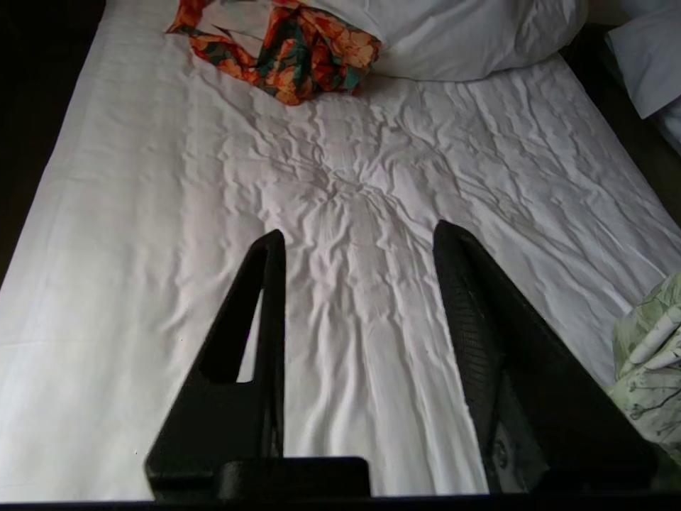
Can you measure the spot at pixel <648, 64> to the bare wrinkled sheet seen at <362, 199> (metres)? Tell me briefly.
Approximately 1.319 m.
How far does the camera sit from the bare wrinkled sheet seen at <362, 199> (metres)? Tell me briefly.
It's roughly 0.811 m from the lens.
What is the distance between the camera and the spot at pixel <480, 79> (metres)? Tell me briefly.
Maybe 1.113 m.
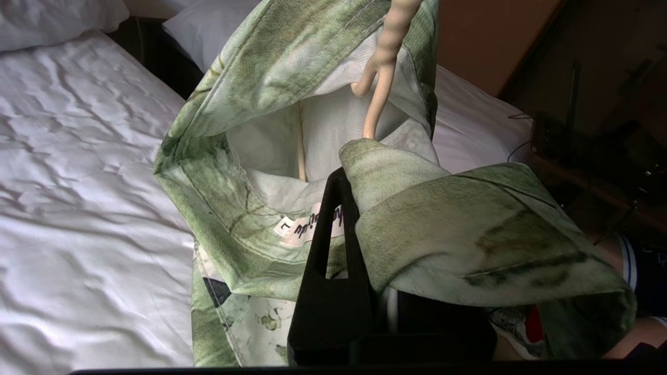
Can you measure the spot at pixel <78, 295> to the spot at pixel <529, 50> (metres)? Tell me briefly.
Approximately 2.439 m.
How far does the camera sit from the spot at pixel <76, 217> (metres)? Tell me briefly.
It's roughly 0.452 m from the lens.
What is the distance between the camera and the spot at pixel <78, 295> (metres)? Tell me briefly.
Maybe 0.379 m.
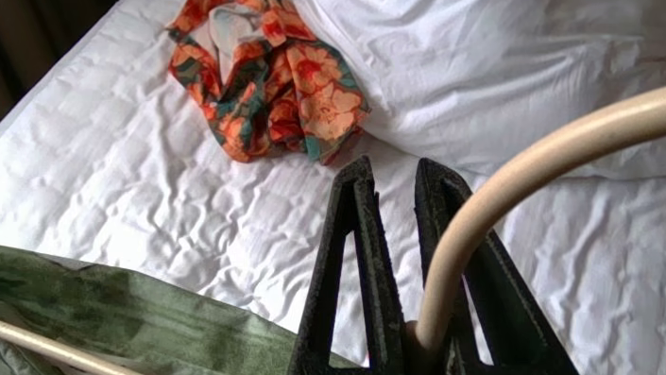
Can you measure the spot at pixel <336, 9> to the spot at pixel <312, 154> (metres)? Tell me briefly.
Approximately 0.243 m.
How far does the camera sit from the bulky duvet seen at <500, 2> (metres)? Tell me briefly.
It's roughly 0.858 m from the lens.
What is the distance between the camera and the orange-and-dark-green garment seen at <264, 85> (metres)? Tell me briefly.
Maybe 0.956 m.
